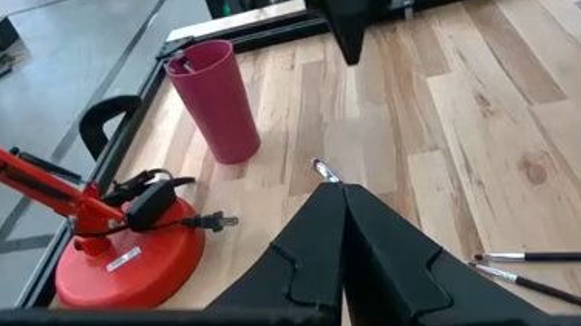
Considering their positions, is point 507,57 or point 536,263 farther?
point 507,57

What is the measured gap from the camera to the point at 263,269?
0.230 ft

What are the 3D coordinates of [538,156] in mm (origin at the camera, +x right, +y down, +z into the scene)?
(234, -6, 468)

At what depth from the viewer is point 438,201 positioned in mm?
462

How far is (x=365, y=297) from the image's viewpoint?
0.270 feet

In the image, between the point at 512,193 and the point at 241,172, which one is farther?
the point at 241,172

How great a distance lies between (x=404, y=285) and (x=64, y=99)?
3.223 meters

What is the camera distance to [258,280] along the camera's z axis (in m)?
0.067

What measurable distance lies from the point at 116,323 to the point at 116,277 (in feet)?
1.506

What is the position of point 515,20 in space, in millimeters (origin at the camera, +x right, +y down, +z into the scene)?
(309, -195, 669)

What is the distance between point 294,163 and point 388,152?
0.106m

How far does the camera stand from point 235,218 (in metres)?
0.503

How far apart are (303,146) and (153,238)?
0.655 feet

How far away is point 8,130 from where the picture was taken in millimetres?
2846

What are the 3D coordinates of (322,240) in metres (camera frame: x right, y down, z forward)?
(0.005, 0.012, 0.079)

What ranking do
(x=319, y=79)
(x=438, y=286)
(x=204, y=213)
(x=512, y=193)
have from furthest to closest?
1. (x=319, y=79)
2. (x=204, y=213)
3. (x=512, y=193)
4. (x=438, y=286)

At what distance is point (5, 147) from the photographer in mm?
2699

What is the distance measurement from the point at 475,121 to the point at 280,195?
0.223 meters

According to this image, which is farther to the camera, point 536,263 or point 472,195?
point 472,195

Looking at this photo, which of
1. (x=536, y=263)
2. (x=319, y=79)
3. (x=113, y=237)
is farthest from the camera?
(x=319, y=79)

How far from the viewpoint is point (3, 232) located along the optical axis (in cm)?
214.3

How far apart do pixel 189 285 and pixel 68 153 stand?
222.2 centimetres

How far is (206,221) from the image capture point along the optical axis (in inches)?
18.89
